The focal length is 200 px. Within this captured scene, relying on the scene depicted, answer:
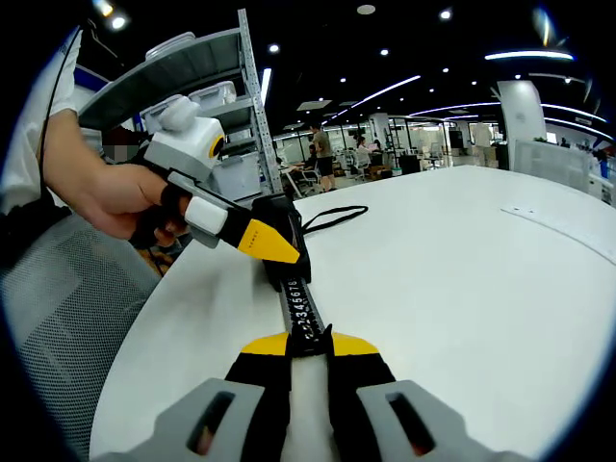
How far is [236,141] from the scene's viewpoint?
1.89 meters

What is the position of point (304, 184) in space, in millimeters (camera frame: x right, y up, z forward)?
(-135, 1150, 4191)

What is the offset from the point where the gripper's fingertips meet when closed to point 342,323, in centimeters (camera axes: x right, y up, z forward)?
(1.8, 0.1, 1.1)

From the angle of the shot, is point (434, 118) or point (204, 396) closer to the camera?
point (204, 396)

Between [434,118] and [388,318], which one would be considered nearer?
[388,318]

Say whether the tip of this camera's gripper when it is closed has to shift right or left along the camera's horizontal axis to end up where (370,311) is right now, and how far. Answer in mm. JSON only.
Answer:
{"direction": "right", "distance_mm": 40}

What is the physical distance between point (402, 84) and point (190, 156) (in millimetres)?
5472

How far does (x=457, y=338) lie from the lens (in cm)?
9.3

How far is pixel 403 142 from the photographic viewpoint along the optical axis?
16.736 ft

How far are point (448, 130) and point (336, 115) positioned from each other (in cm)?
369.7

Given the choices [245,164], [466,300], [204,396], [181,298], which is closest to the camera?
[204,396]

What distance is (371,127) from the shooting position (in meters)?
5.16

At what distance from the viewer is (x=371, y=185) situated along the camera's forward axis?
0.59 meters

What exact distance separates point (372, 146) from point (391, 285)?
18.042ft

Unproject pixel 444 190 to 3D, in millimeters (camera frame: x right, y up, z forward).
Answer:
(316, 116, 400)

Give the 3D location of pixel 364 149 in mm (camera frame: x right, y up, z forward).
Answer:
(1321, 2215, 4602)

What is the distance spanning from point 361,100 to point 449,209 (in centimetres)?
596.2

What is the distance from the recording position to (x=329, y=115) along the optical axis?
17.261 feet

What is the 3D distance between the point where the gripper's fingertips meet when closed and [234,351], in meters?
0.07

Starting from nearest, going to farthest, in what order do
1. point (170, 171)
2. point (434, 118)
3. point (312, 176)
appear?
1. point (170, 171)
2. point (312, 176)
3. point (434, 118)

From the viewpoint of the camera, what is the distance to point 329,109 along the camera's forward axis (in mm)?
5107

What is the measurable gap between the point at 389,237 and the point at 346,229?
0.07 metres

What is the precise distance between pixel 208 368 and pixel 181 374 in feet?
0.09

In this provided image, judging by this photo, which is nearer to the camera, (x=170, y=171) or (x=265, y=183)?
(x=170, y=171)

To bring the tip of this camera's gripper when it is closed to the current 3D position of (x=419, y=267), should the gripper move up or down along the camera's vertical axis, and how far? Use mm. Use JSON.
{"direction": "up", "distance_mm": 35}

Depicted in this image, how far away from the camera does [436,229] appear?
0.23m

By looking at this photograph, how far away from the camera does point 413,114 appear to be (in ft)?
16.10
